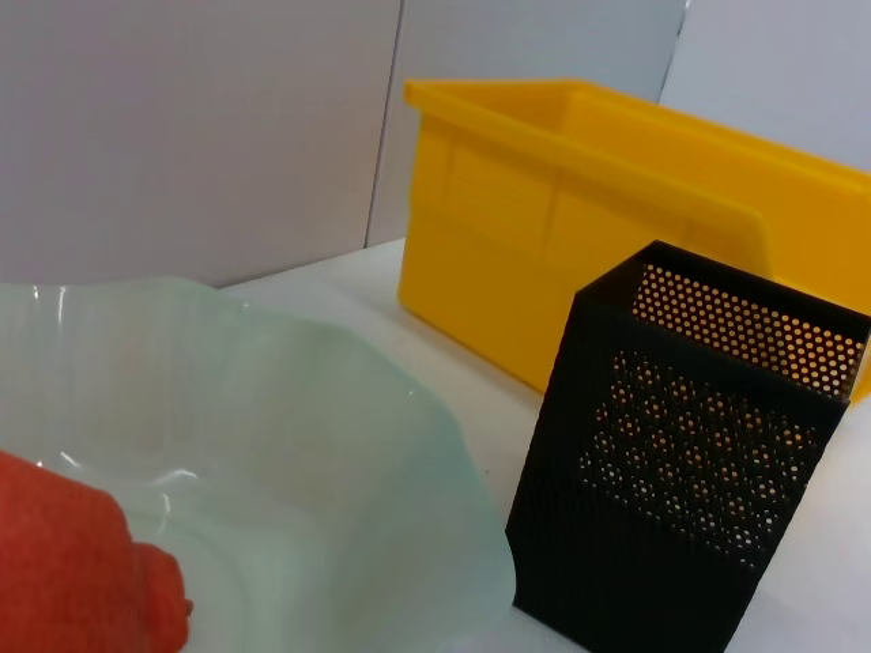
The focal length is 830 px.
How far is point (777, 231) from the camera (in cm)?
41.4
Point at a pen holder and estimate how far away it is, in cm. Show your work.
Position in the image: (702, 380)
Edges: (539, 416), (795, 507)
Apparent size = √((795 − 539)² + (507 − 416)²) = 272 px
Real size ≈ 7.0 cm
Distance from the camera = focal length × real size ÷ apparent size = 830 × 7.0 ÷ 272 = 21.4 cm
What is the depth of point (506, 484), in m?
0.332
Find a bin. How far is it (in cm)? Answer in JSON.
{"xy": [549, 180], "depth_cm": 35.3}
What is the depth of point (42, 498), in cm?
18.3
